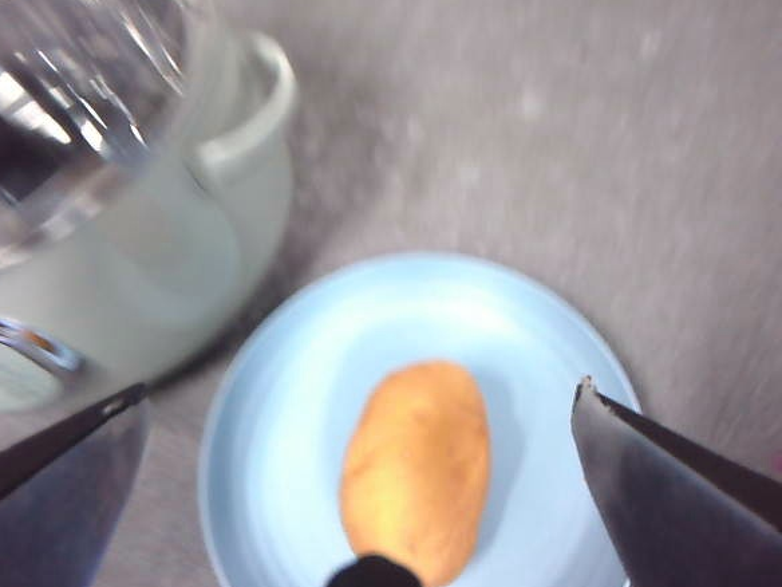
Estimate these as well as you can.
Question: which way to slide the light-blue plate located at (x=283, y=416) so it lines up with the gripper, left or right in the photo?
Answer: right

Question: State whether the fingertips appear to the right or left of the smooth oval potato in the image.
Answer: left

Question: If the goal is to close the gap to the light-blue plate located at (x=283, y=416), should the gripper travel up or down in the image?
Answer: down

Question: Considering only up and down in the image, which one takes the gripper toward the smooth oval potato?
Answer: down

